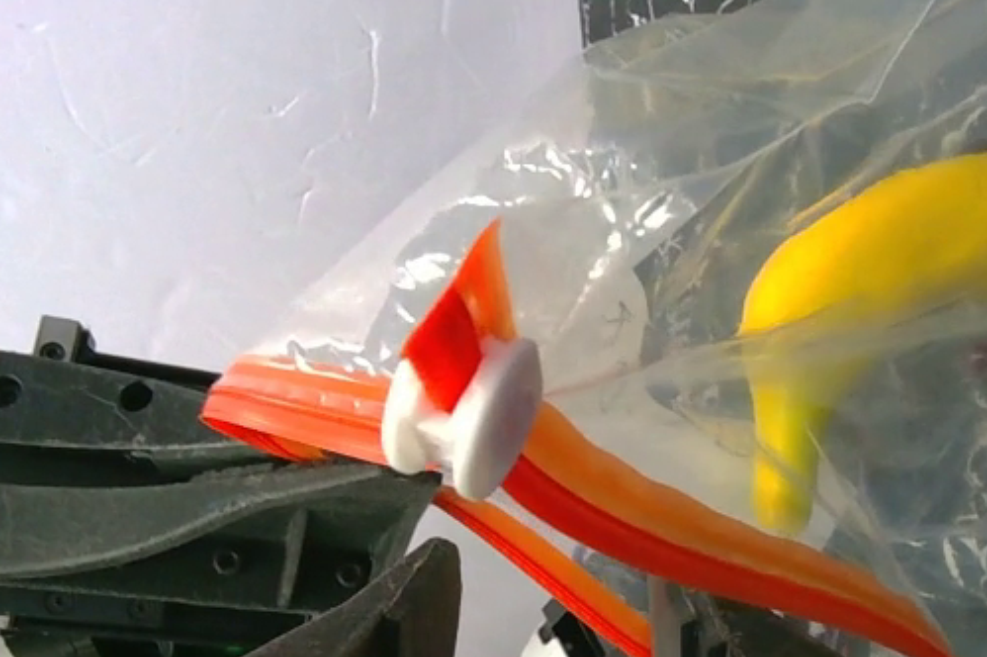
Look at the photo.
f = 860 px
Query: Distance of the white slider located at <473, 440> from the gripper fingertips? Measure in inches. Leave out the unit.
Result: 1.8
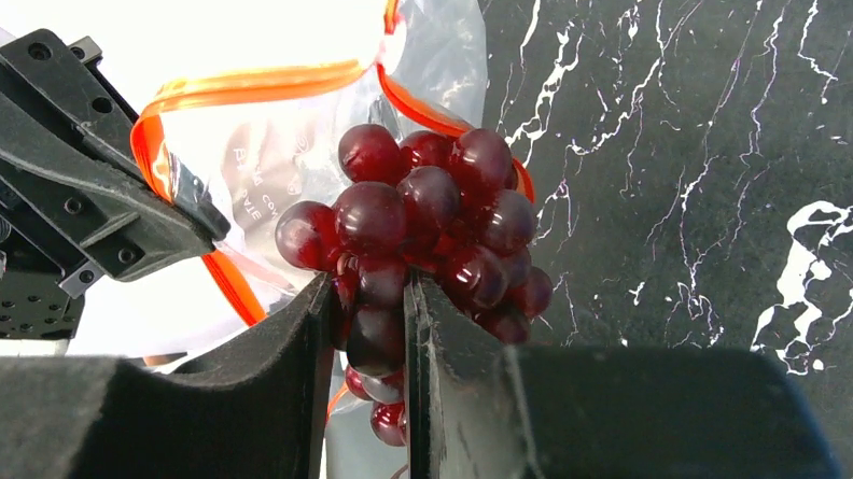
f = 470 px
Query: Distance of the food located at <432, 214> from the gripper fingertips? Measure in inches. Leave out the unit.
Result: 1.3
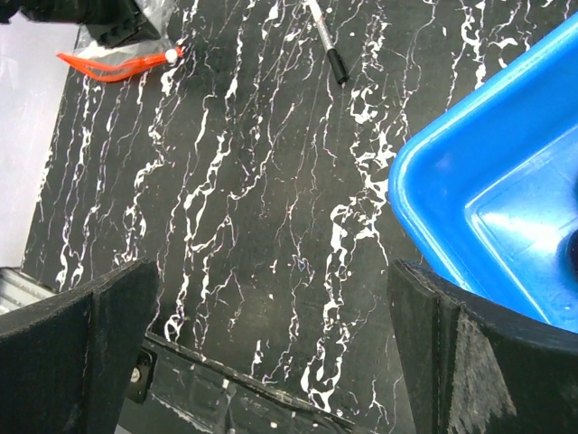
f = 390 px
Query: Distance of the blue bin located at <492, 207> from the gripper fingertips? Measure in inches. Leave out the unit.
Result: 11.1
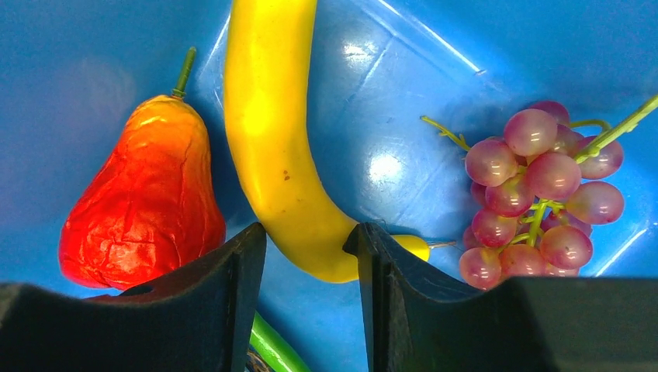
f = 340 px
Query: Distance of the yellow banana located at <309, 226> from the gripper fingertips? Measure in inches. Leave out the unit.
Result: 0.5
